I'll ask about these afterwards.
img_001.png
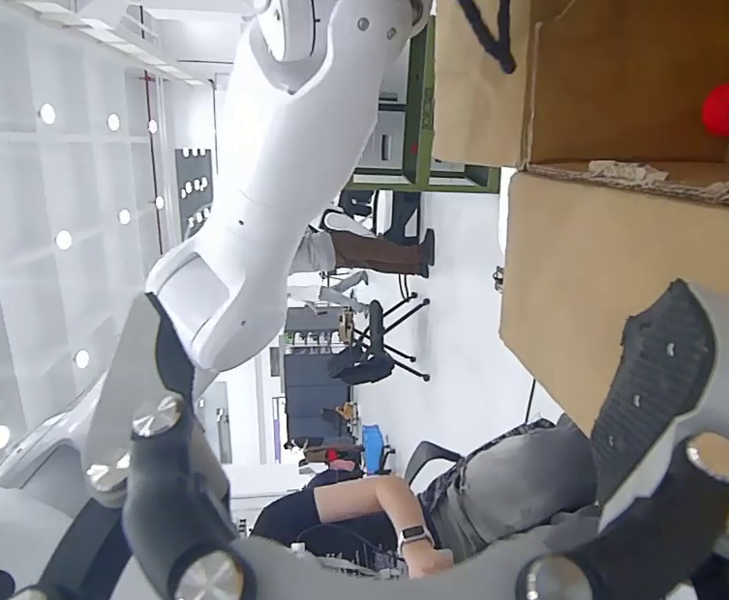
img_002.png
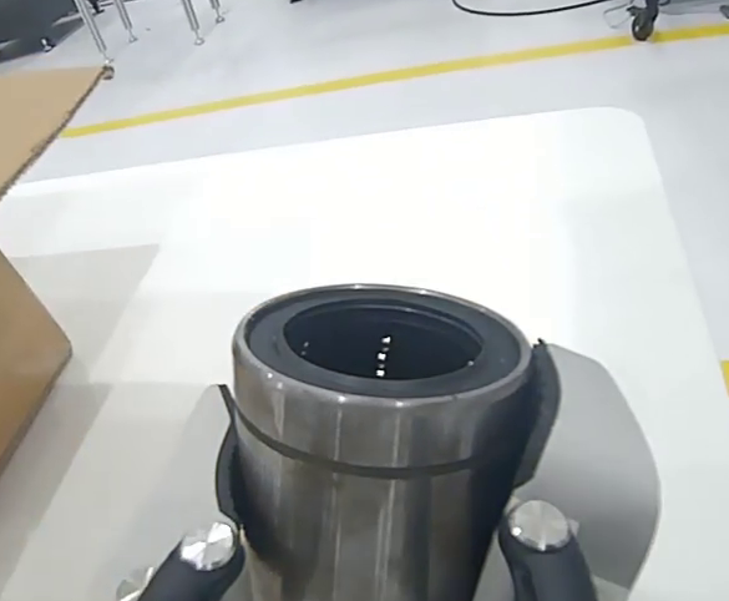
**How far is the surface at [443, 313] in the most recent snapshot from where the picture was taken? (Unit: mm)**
Around 117 millimeters.

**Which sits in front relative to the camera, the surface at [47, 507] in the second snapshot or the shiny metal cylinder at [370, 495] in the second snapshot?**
the shiny metal cylinder at [370, 495] in the second snapshot

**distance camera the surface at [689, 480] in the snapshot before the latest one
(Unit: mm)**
Maybe 63 millimeters.

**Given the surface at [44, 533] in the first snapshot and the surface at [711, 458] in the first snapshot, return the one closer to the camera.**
The surface at [711, 458] in the first snapshot is closer to the camera.

